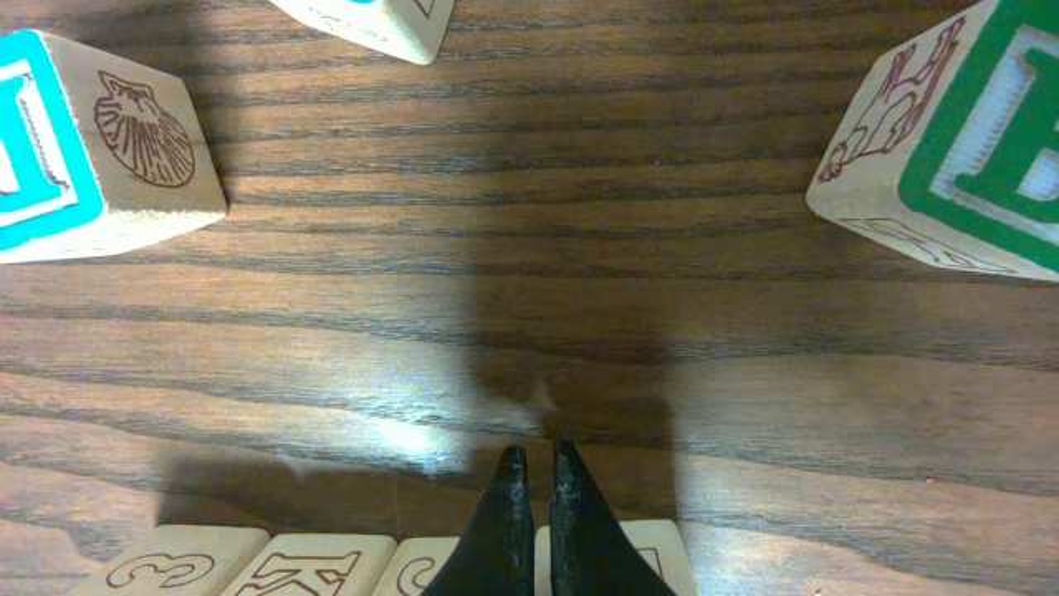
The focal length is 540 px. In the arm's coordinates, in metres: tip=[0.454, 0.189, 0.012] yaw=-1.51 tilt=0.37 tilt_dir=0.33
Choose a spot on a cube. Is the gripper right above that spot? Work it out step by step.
Cube: at (935, 181)
Where the gripper would land: (532, 455)
Gap right in the picture ~ 0.057 m
Gap up in the picture ~ 0.053 m
Picture right, in the arm's axes = (cos(yaw), sin(yaw)) = (cos(-1.51), sin(-1.51)) = (0.061, -0.998)
Picture up, in the arm's axes = (-sin(yaw), cos(yaw)) = (0.998, 0.061)
Move = gap right * picture right + gap up * picture up = 0.057 * (0.061, -0.998) + 0.053 * (0.998, 0.061) = (0.056, -0.054) m
Target = tip + move = (0.454, 0.189) + (0.056, -0.054) = (0.510, 0.135) m
Length of the move = sqrt(0.056**2 + (-0.054)**2) = 0.078 m
Lined up (within 0.02 m)? 0.078 >= 0.02, so no
